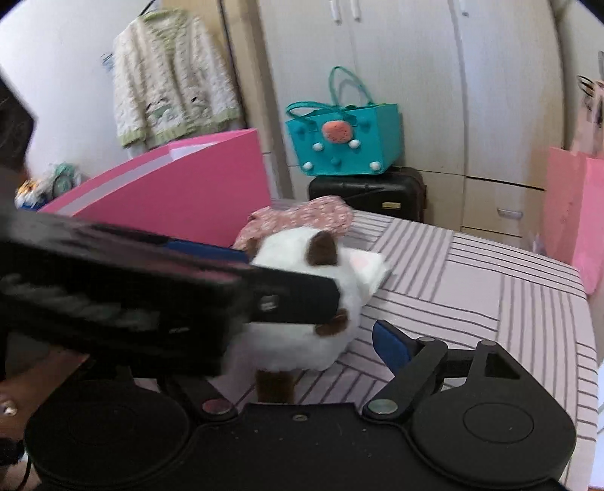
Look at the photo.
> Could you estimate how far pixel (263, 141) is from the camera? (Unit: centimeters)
126 centimeters
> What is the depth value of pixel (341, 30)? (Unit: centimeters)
70 centimeters
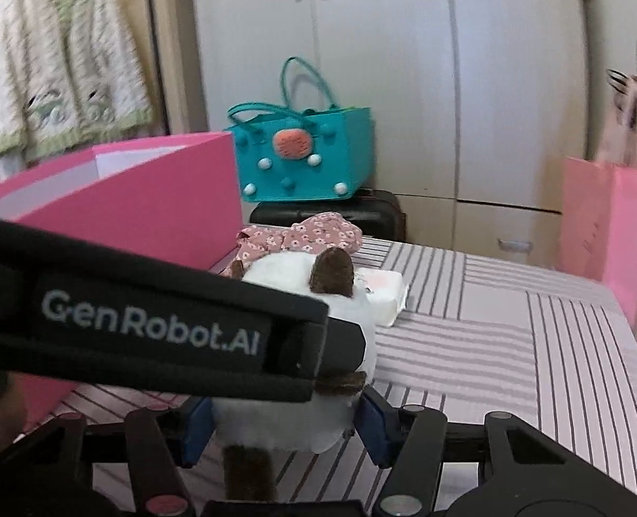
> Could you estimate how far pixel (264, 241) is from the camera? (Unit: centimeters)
26 centimeters
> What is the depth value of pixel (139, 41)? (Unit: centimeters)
112 centimeters
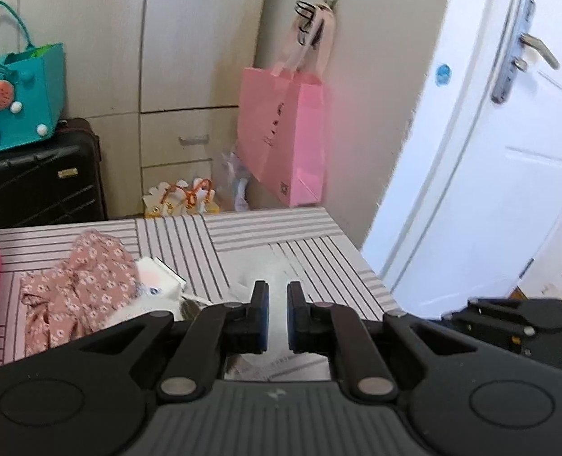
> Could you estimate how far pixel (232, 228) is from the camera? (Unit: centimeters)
34 centimeters
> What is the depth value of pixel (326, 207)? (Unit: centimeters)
72 centimeters
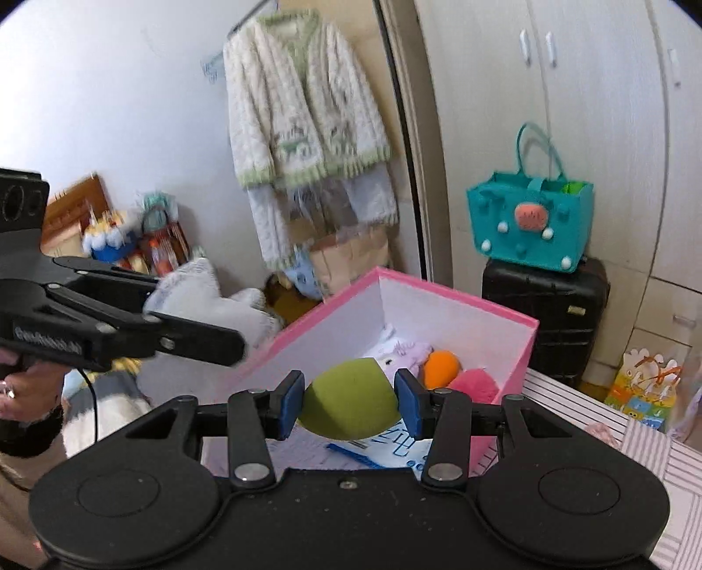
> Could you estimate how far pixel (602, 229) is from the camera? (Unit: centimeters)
69 centimeters
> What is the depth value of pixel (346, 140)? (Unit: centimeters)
106 centimeters
